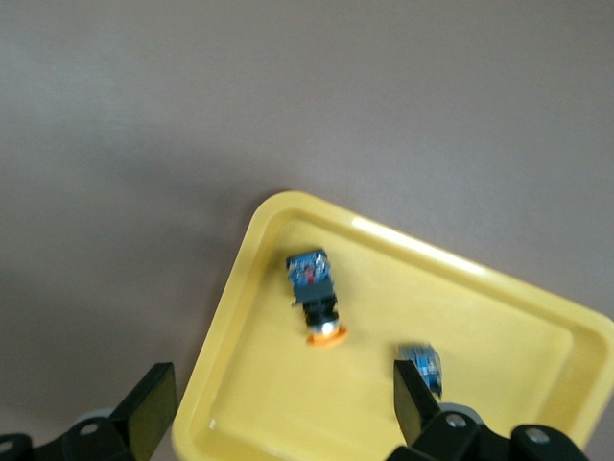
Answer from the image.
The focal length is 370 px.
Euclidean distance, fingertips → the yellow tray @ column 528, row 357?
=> 27.5 centimetres
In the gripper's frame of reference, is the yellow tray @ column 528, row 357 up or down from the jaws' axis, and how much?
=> 7.4 centimetres down
